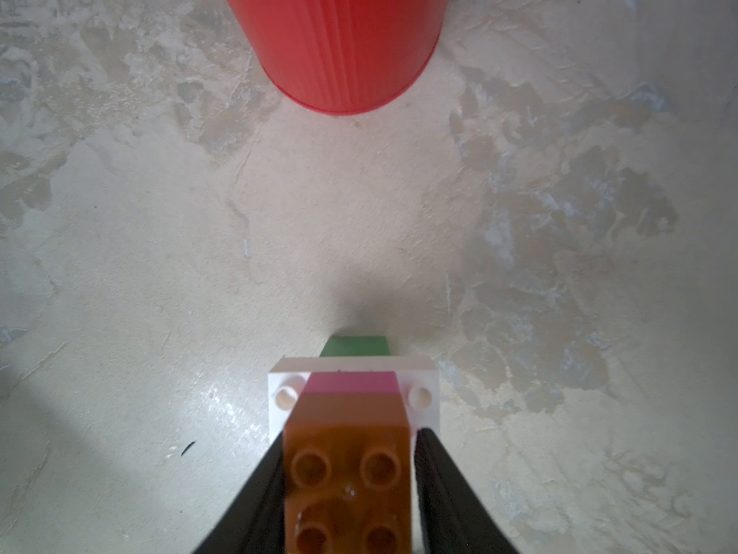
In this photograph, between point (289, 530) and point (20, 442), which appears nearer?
point (289, 530)

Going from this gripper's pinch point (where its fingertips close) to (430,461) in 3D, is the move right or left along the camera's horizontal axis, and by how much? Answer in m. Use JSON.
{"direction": "right", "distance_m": 0.019}

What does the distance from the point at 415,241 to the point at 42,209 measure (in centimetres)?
22.1

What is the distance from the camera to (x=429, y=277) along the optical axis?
174 millimetres

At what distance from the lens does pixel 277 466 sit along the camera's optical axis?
0.078m

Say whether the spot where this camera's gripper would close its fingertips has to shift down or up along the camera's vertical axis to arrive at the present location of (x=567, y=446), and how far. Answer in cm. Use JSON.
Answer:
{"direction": "down", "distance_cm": 3.6}

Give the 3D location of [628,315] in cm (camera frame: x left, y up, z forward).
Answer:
(-13.8, -1.9, 17.2)

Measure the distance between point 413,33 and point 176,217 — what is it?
152 millimetres

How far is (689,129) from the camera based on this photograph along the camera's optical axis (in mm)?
170

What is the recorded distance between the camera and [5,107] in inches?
6.92

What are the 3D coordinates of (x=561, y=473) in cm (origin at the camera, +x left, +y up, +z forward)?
(-10.4, -9.9, 17.5)

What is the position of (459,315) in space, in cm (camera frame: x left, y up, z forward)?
(-4.9, -2.0, 17.4)

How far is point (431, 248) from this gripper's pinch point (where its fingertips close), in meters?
0.108

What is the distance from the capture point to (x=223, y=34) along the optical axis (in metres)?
0.173

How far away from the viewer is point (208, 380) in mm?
177

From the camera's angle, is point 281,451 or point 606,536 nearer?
point 281,451

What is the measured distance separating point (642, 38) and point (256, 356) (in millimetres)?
265

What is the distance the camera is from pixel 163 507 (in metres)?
0.180

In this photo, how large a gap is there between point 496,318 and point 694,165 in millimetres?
127

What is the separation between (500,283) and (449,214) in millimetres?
45

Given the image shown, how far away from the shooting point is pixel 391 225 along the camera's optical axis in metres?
0.174

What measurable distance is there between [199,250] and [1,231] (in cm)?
12.3

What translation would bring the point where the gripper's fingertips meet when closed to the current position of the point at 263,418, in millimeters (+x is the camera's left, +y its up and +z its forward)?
(57, -26, 82)

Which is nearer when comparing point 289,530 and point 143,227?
point 289,530

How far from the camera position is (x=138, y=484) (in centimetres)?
17.9
